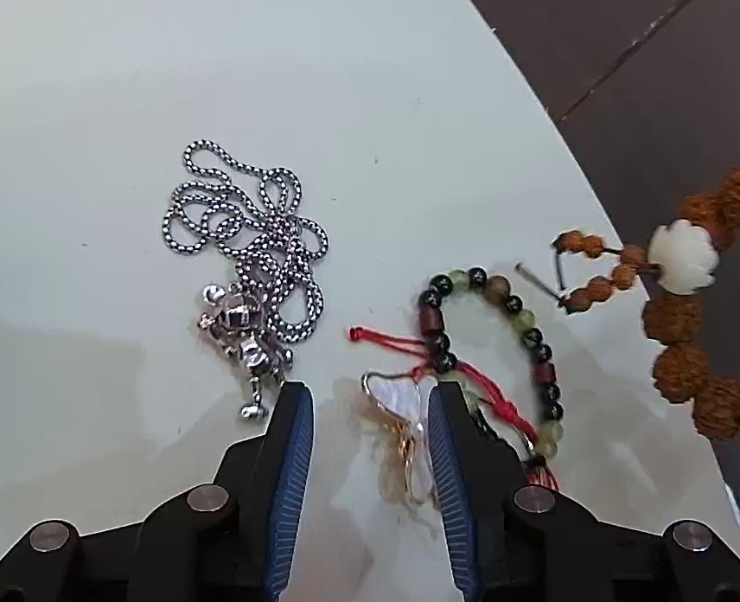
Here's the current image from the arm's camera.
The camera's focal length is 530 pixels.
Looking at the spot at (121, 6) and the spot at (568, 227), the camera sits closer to the spot at (121, 6).
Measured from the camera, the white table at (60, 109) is 14.6 cm away.
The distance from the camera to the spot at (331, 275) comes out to 16.4 cm.
